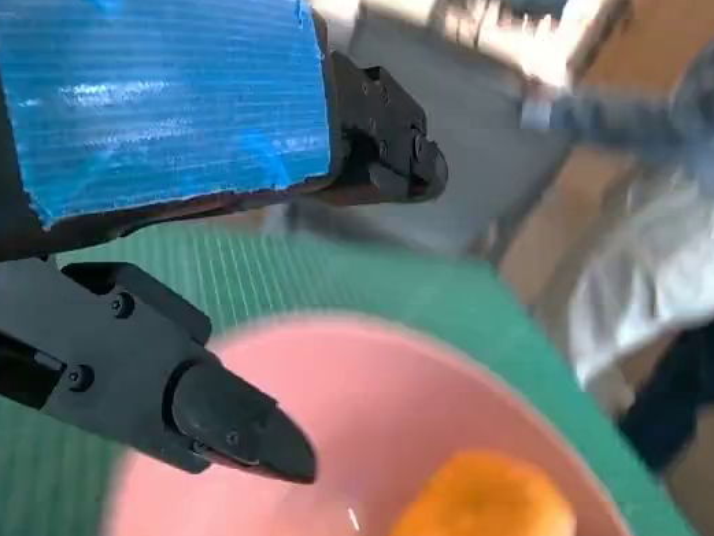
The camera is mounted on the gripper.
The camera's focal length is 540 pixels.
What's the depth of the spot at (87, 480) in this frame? about 24.6 cm
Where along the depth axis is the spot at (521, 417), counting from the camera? about 25.2 cm
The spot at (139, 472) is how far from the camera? about 15.5 cm
